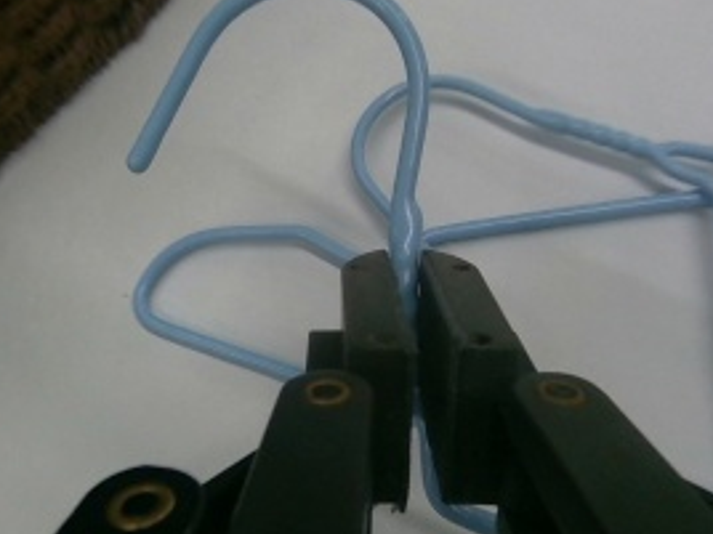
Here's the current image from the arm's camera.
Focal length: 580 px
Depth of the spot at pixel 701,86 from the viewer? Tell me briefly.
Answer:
The spot at pixel 701,86 sits about 170 millimetres away.
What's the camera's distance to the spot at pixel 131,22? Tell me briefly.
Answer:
Looks like 208 millimetres.
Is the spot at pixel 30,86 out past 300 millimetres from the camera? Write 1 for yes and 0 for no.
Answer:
0
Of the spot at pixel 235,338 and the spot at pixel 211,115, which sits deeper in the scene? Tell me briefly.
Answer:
Farther: the spot at pixel 211,115
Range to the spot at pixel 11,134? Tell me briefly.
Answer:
I'd say 194 millimetres.
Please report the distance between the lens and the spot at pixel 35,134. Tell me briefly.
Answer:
203 millimetres or so.
